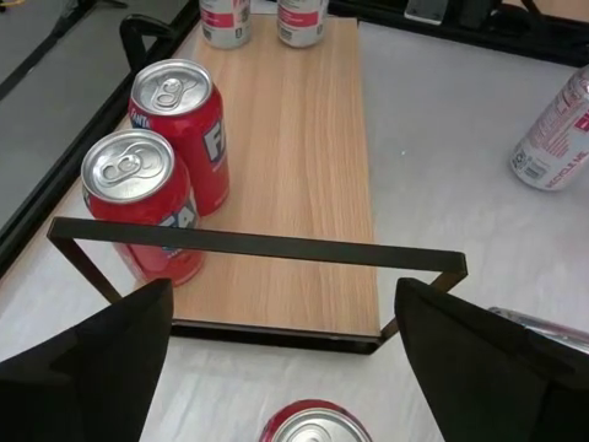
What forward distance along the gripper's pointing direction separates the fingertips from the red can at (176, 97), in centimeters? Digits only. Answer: 16.9
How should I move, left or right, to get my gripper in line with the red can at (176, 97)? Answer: left
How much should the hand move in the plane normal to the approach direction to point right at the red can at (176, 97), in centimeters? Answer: left: 5.4; up: 4.6
